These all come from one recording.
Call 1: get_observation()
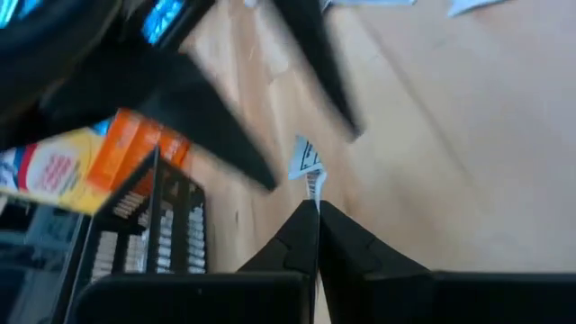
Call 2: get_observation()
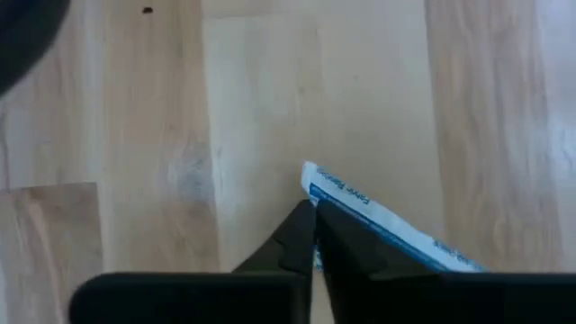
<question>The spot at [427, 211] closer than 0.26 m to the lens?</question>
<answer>Yep.</answer>
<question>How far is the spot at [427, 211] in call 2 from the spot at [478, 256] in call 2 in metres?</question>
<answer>0.025 m.</answer>
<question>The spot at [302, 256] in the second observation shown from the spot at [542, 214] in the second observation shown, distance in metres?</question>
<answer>0.096 m.</answer>
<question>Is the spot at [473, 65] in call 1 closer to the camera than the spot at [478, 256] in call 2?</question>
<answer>Nope.</answer>
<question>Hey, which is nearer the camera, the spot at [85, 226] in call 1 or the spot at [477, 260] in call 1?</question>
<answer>The spot at [477, 260] in call 1.</answer>
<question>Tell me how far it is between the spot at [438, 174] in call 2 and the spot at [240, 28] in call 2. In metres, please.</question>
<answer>0.086 m.</answer>
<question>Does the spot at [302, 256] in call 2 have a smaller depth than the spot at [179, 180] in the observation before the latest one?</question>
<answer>Yep.</answer>
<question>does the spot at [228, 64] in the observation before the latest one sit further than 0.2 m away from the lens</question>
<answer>Yep.</answer>
